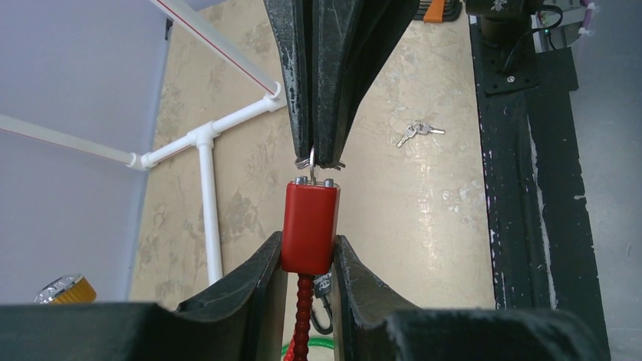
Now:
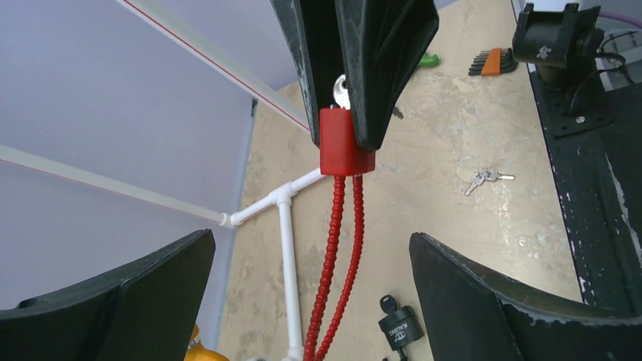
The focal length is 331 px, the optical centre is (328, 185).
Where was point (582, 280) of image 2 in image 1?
[492, 232]
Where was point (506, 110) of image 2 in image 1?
[444, 62]
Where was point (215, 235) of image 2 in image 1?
[124, 177]
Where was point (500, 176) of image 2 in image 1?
[431, 130]
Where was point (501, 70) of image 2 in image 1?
[443, 18]
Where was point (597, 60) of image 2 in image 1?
[533, 18]
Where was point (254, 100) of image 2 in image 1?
[168, 20]
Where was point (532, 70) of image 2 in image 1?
[473, 21]
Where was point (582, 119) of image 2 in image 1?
[512, 78]
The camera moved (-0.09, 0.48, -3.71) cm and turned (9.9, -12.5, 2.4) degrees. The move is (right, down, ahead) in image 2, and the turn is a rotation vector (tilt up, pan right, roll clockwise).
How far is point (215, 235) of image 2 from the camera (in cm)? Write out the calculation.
In image 1: (124, 177)
Lens distortion: small
With the camera's turn undone = (124, 177) rotated by (-9.9, 12.5, -2.4) degrees = (212, 239)
Disparity in y = 239 - 235 = 4 px, too small to triangulate
Depth ≈ 83.3 cm
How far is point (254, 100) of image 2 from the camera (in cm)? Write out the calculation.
In image 1: (168, 20)
Lens distortion: small
With the camera's turn undone = (168, 20) rotated by (-9.9, 12.5, -2.4) degrees = (252, 100)
Disparity in x = 252 - 254 = -2 px, too small to triangulate
Depth ≈ 106.5 cm
